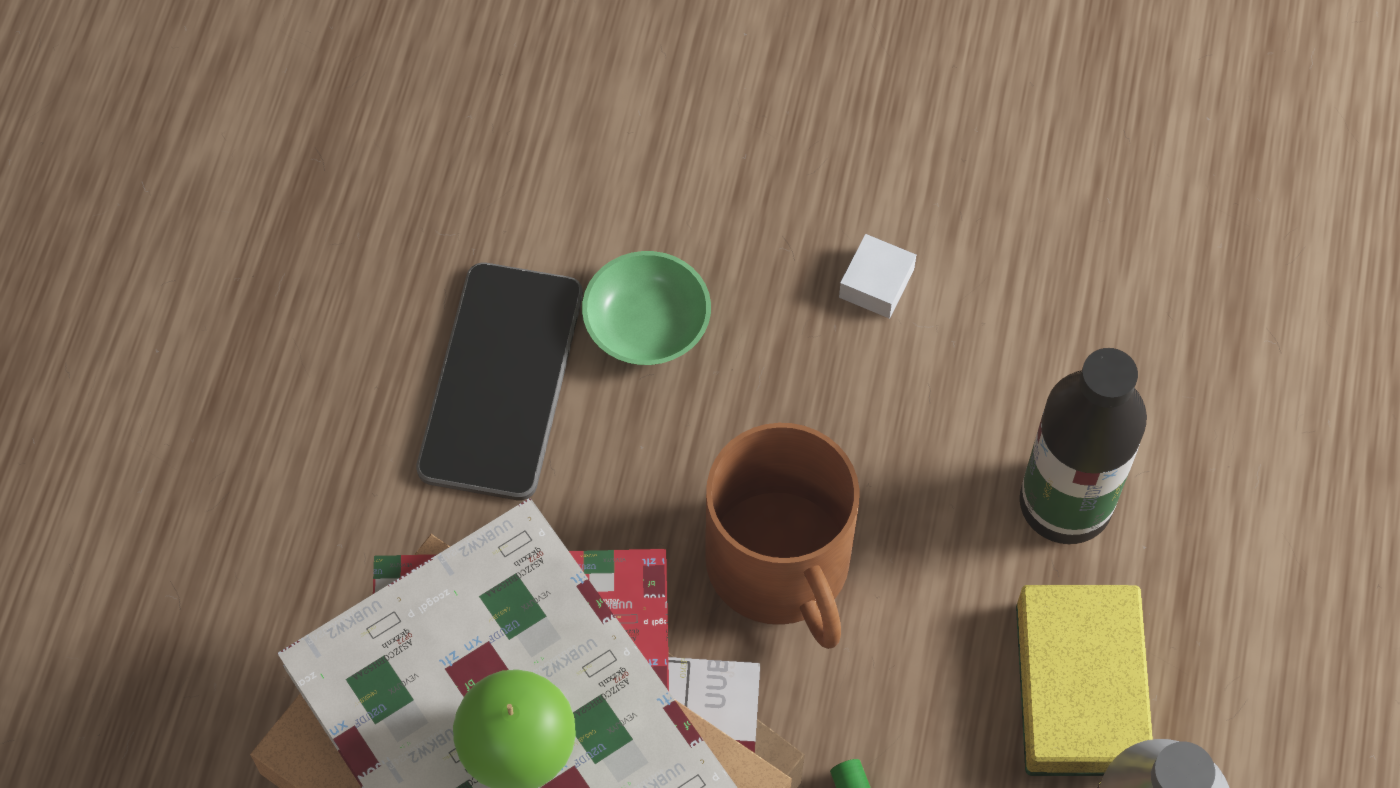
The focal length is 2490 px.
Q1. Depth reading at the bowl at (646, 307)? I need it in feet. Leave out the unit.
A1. 5.1

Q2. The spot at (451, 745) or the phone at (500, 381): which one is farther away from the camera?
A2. phone at (500, 381)

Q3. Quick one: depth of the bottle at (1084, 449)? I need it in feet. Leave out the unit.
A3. 4.5

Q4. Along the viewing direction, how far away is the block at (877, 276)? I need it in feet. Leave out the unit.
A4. 5.1

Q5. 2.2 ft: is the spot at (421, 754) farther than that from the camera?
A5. Yes.

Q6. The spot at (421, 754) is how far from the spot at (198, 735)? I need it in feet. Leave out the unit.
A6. 0.7

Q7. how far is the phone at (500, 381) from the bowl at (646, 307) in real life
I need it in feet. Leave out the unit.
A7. 0.3

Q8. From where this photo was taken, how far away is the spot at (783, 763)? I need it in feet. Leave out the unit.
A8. 4.5

